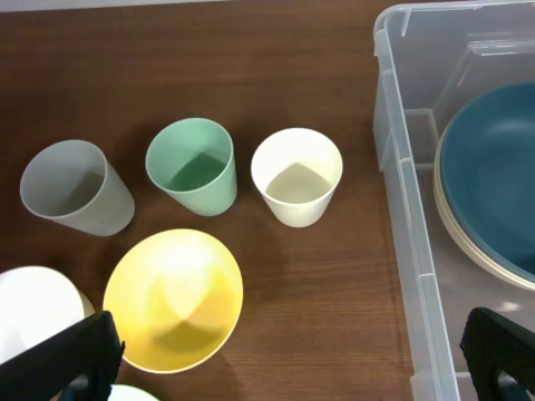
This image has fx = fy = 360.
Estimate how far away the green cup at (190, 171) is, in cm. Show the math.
True size ~ 8.7 cm
Endpoints: (186, 119), (194, 212)
Size in pixels = sqrt((194 - 186)**2 + (212 - 119)**2) = 93 px
Distance = focal length * true size / size in pixels = 360 * 8.7 / 93 = 33.7 cm
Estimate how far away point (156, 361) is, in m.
0.306
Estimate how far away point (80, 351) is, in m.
0.078
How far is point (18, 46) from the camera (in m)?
0.499
